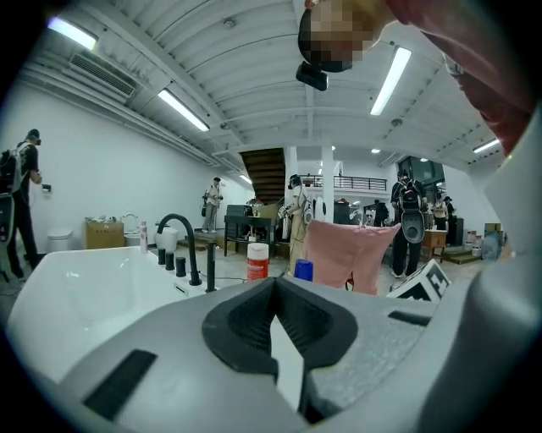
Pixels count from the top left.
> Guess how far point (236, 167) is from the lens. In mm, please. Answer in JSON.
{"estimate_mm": 4370}
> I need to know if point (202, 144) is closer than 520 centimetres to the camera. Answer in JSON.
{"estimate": true}
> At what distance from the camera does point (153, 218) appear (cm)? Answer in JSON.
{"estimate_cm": 230.8}
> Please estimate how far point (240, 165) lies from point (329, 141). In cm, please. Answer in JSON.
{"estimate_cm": 317.4}
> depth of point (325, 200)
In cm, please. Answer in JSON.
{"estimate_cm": 246.5}
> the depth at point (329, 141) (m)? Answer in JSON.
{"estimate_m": 2.519}
